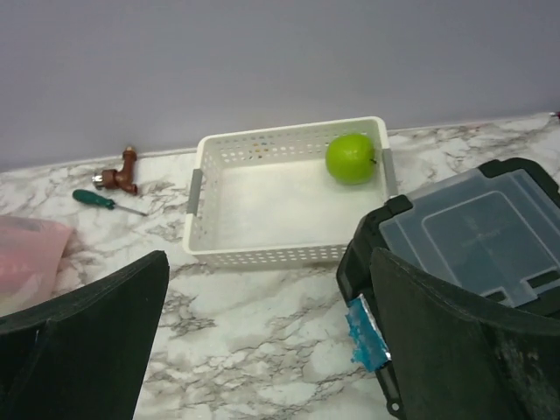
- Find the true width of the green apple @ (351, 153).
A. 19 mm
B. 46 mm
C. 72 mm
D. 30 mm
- C
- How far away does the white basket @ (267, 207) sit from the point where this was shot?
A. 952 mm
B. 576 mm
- B
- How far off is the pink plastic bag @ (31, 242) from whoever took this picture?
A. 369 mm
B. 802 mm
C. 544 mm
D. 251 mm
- C
